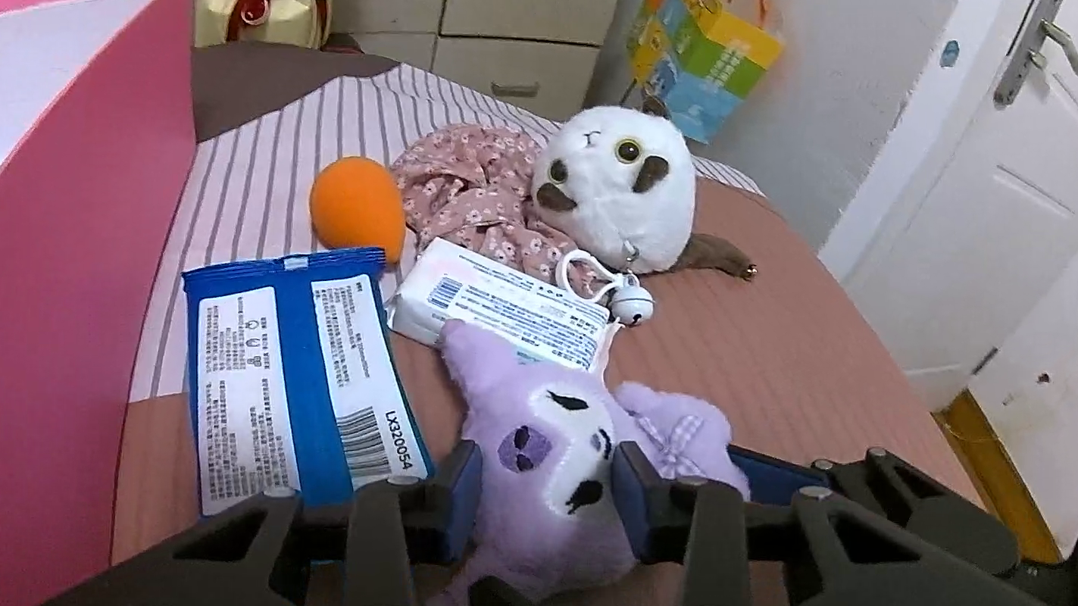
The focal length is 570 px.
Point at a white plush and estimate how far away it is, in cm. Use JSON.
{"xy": [596, 188], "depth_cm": 23.2}
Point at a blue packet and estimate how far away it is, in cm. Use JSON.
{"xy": [293, 387], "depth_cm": 16.3}
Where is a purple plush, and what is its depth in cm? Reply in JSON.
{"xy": [545, 425], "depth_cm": 15.6}
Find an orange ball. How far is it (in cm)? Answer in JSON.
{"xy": [356, 195], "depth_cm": 21.9}
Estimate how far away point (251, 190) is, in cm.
25.0
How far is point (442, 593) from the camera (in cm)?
14.3
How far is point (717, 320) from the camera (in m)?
0.276
